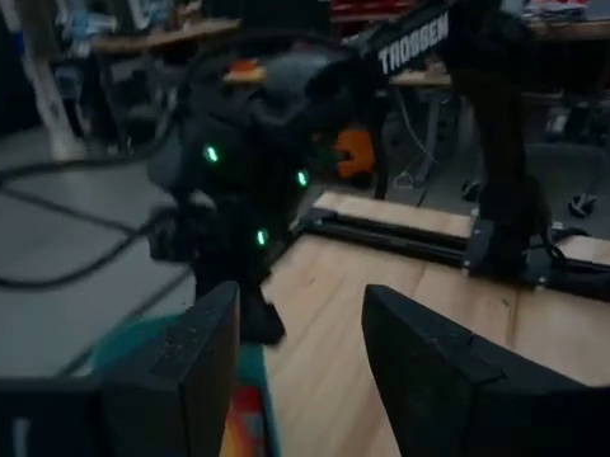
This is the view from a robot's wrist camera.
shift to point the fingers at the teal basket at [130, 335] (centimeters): 17.3 to the left, 22.0 down
